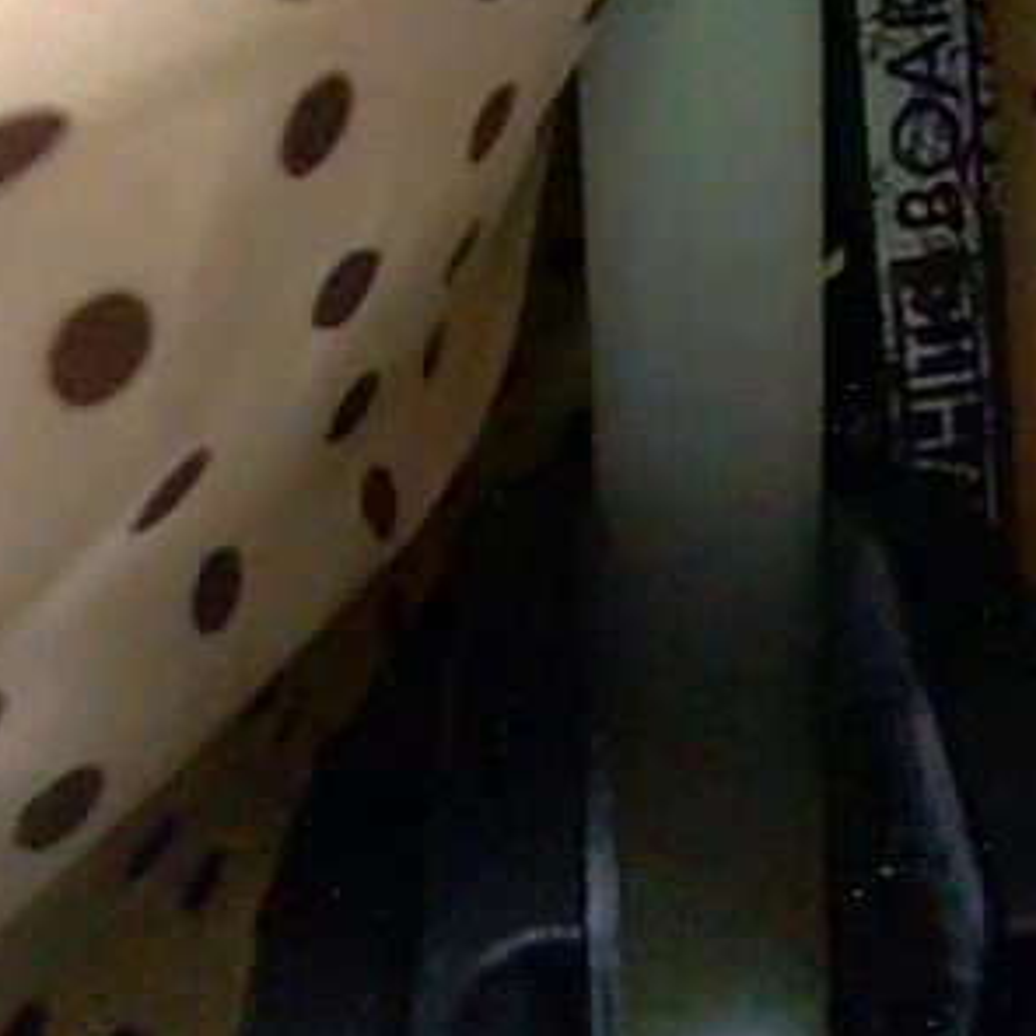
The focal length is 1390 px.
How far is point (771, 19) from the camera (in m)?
0.080
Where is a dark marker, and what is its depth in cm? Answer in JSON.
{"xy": [922, 166], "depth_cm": 10.3}
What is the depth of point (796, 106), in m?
0.082
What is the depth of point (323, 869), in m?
0.065
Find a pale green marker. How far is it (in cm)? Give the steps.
Position in the image: (715, 446)
Edges: (598, 526), (819, 524)
Size in pixels = √((819 - 598)² + (526 - 524)²) = 221 px
Actual size ≈ 1.4 cm
Distance = focal length × actual size / size in pixels = 1390 × 1.4 / 221 = 8.8 cm
